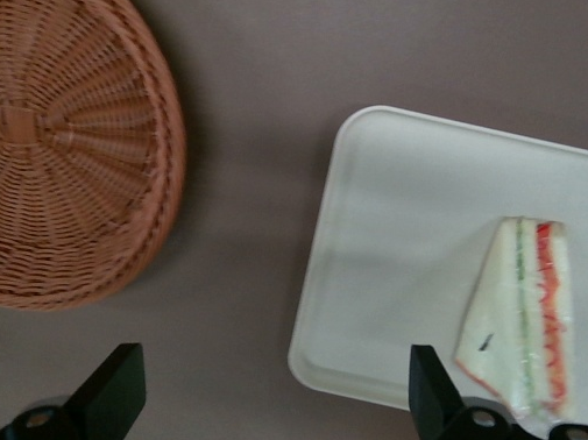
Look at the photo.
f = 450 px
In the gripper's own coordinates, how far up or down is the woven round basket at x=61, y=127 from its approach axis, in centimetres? 8.2 centimetres up
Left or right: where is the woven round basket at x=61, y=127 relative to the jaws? left
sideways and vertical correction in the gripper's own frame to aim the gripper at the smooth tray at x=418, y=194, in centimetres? 9.8 centimetres right / 2.7 centimetres up
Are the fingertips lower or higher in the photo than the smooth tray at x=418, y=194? lower
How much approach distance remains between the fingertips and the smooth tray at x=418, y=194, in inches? 8.3 inches
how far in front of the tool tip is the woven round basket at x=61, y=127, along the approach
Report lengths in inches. 8.4 inches
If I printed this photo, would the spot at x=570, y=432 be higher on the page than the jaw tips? no
